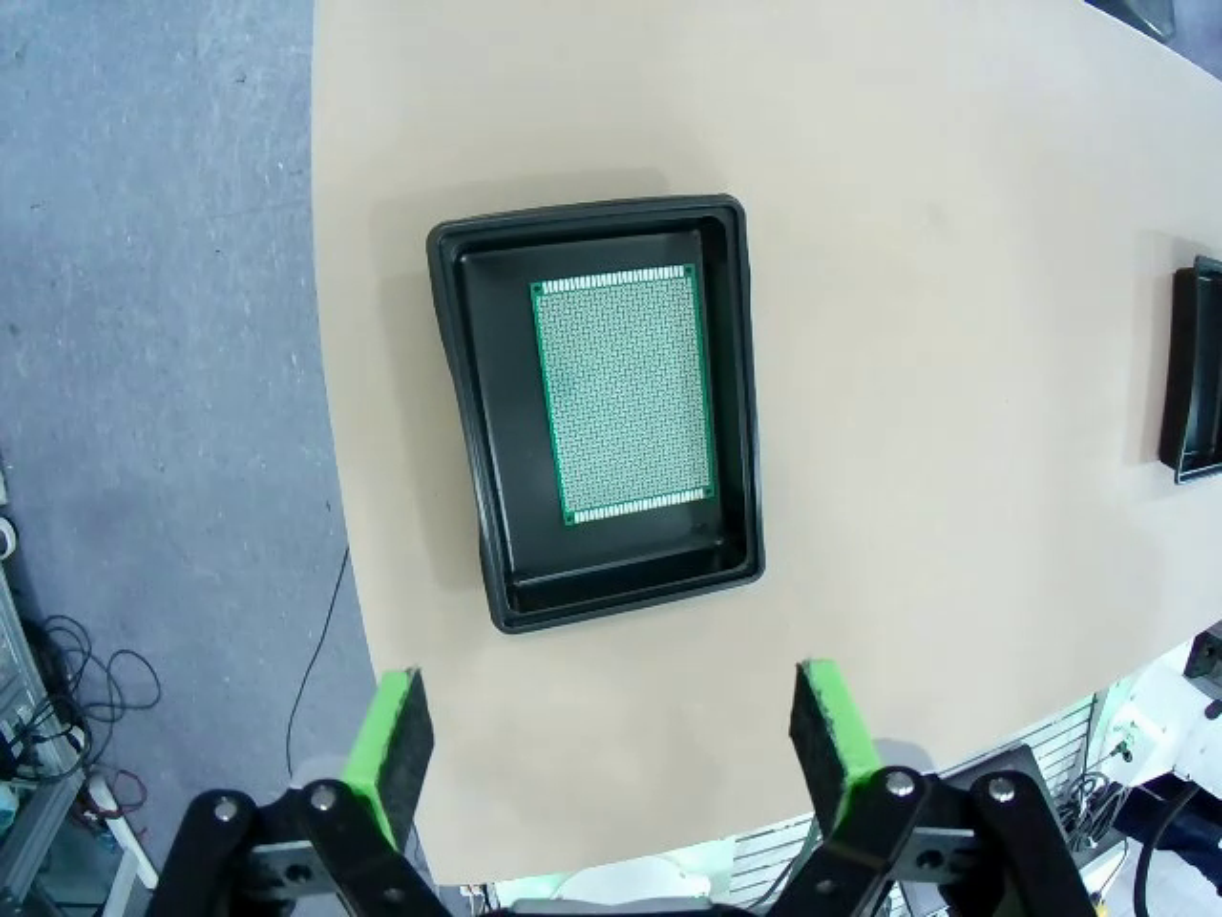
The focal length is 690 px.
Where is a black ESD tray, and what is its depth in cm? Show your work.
Pixel: (554, 574)
Opposite edges: (464, 429), (753, 388)
Apparent span = √((753 - 464)² + (429 - 388)²) = 292 px
Real span ≈ 13.2 cm
Distance from the camera = focal length · real span / apparent span = 690 · 13.2 / 292 = 31.2 cm
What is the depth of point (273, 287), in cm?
104.3
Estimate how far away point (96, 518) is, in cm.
106.2
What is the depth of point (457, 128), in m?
0.280
